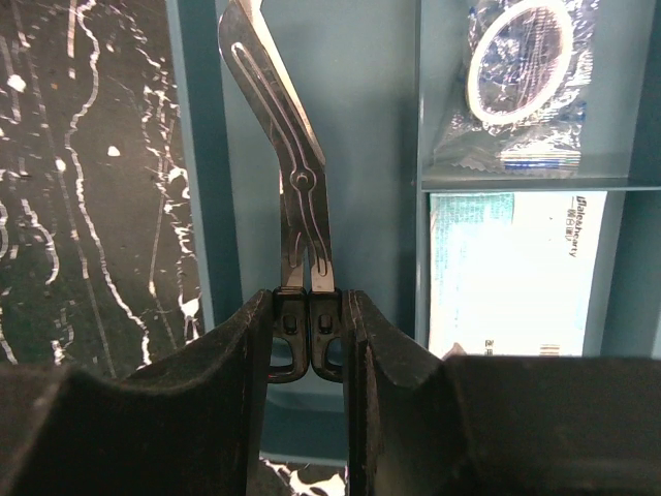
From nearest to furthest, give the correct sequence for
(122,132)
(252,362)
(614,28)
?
(252,362), (614,28), (122,132)

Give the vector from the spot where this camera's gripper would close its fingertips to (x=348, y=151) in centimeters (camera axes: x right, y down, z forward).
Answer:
(1.5, -5.4, 0.3)

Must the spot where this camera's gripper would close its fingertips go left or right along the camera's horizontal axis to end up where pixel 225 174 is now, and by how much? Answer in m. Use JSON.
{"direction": "left", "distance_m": 0.033}

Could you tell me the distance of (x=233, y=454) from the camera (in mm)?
71

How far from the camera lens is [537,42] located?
12.2 cm

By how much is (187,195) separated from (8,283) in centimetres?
10.7

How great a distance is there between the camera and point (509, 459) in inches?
1.14

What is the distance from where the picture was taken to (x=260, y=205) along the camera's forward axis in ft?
0.537

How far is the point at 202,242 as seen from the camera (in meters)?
0.143

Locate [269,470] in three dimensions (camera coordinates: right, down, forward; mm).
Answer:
(-31, 109, 201)

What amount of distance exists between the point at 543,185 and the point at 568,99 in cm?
2.7

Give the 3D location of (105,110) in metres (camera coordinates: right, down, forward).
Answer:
(-0.092, -0.058, 0.164)

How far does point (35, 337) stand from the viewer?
0.658 ft

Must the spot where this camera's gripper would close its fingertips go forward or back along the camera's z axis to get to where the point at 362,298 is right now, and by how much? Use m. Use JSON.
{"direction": "back", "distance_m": 0.018}

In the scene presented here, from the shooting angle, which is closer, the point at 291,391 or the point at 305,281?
the point at 305,281

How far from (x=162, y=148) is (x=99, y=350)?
0.106 metres

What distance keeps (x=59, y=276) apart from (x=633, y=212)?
0.782 ft

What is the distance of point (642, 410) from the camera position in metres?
0.031

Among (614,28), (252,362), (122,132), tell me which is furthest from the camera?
(122,132)

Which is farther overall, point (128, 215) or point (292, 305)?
point (128, 215)

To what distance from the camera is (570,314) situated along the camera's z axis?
15.3 cm

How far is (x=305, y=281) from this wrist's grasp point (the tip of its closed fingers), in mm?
6

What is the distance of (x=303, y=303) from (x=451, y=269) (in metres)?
0.057

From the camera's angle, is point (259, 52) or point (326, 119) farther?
point (326, 119)

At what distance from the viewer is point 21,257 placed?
0.189 m

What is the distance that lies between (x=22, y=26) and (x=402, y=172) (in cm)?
16.1

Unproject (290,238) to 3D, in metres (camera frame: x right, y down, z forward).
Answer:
(-0.013, -0.005, 0.135)
